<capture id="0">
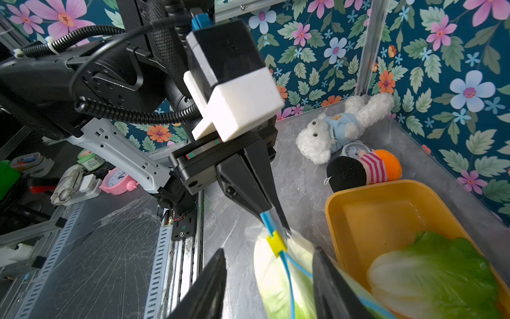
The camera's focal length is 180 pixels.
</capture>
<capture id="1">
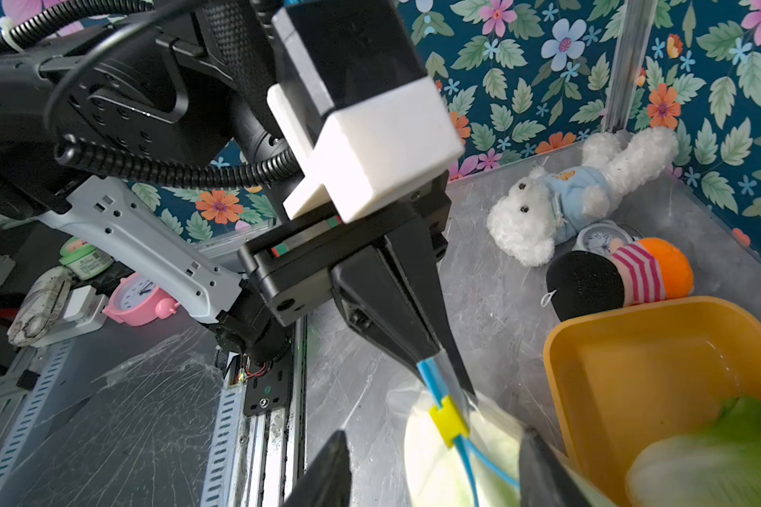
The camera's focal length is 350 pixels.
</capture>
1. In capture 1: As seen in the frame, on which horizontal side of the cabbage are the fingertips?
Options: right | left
left
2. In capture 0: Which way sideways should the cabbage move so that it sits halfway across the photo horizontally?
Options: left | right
left
